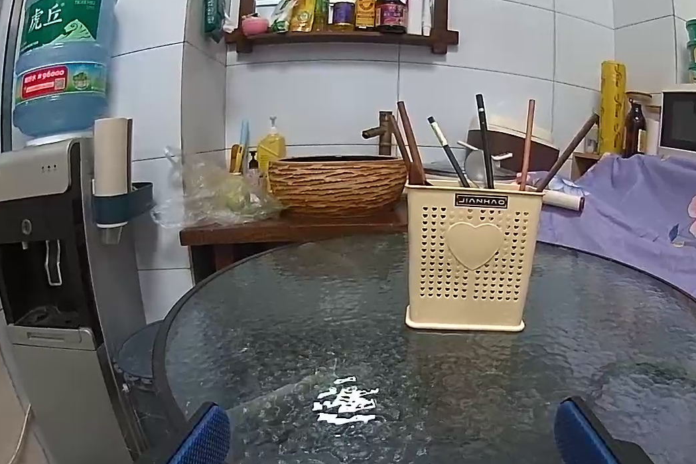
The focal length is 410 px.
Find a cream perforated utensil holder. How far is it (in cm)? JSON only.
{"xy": [469, 238], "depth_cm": 40.7}
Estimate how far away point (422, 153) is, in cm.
137.4
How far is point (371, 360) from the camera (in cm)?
38.7
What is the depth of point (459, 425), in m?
0.296
